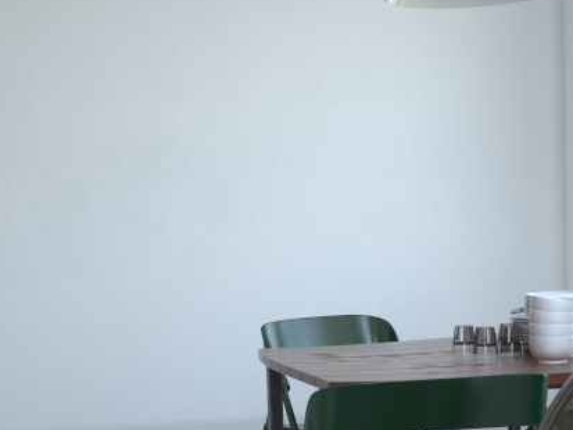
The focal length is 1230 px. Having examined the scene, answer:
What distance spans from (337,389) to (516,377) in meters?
0.46

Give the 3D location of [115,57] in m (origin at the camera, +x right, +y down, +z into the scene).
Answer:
(-1.08, -0.99, 7.84)

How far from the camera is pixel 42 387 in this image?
769cm

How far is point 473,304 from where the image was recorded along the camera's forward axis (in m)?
8.35

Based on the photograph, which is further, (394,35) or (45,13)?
(394,35)

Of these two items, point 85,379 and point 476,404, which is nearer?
point 476,404

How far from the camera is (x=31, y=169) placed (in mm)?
7701

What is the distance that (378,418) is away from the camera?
10.3ft

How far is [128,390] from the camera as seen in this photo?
782 cm

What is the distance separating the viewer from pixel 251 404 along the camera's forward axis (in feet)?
26.2

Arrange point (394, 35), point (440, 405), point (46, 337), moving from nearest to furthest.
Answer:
point (440, 405) → point (46, 337) → point (394, 35)

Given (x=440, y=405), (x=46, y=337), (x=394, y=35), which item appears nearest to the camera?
(x=440, y=405)

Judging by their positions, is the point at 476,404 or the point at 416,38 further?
the point at 416,38

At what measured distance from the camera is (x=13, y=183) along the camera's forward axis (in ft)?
25.2

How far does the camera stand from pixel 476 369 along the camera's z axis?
3874 mm

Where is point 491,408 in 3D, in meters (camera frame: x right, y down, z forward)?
(0.52, 0.50, 3.19)

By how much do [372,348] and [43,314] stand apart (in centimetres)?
361

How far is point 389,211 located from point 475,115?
84cm

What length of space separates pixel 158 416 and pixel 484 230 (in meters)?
2.47

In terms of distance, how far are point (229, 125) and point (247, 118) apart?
12cm

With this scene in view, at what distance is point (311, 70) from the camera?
812cm

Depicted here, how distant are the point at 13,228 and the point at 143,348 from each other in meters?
1.14

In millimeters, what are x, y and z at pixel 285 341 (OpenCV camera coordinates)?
(-4, 532, 5180)
